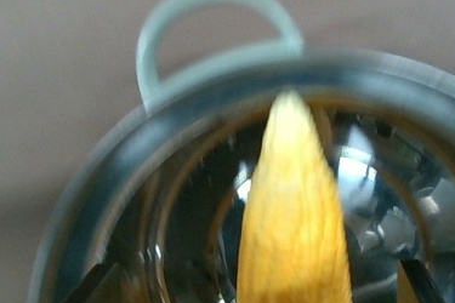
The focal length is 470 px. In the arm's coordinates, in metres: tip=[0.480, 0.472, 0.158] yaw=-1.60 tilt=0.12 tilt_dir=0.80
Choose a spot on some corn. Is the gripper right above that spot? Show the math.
Corn: pixel (293, 253)
Going straight down, the gripper lands at: (267, 251)
Gap right in the image: about 0.009 m
Gap up in the image: about -0.001 m
Image right, in the arm's axes = (cos(yaw), sin(yaw)) = (cos(-1.60), sin(-1.60)) = (-0.029, -1.000)
Image up, in the arm's axes = (-sin(yaw), cos(yaw)) = (1.000, -0.029)
Move = gap right * image right + gap up * image up = 0.009 * (-0.029, -1.000) + (-0.001) * (1.000, -0.029) = (-0.001, -0.009) m
New position = tip + move = (0.480, 0.472) + (-0.001, -0.009) = (0.479, 0.463) m
Distance to move = sqrt((-0.001)^2 + (-0.009)^2) = 0.009 m
Lined up (within 0.02 m)? 0.009 < 0.02, so yes
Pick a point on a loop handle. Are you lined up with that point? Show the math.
Loop handle: pixel (215, 13)
Going straight down, the gripper lands at: (267, 251)
Gap right in the image: about -0.052 m
Gap up in the image: about 0.110 m
Image right, in the arm's axes = (cos(yaw), sin(yaw)) = (cos(-1.60), sin(-1.60)) = (-0.029, -1.000)
Image up, in the arm's axes = (-sin(yaw), cos(yaw)) = (1.000, -0.029)
Move = gap right * image right + gap up * image up = -0.052 * (-0.029, -1.000) + 0.110 * (1.000, -0.029) = (0.112, 0.049) m
New position = tip + move = (0.480, 0.472) + (0.112, 0.049) = (0.592, 0.521) m
Distance to move = sqrt(0.112^2 + 0.049^2) = 0.122 m
Lined up (within 0.02 m)? 0.122 >= 0.02, so no
